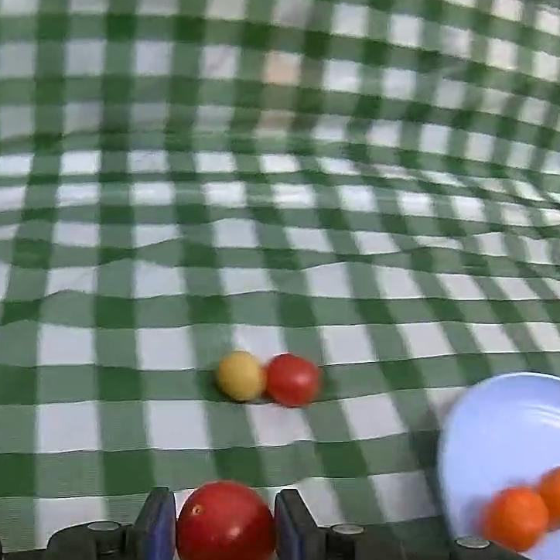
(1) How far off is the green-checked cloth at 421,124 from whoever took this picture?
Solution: 21.9 inches
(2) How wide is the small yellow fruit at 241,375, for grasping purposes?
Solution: 1.2 inches
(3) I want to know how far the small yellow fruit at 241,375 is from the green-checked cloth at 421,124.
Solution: 15.7 inches
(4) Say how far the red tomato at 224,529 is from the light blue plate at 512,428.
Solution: 11.1 inches
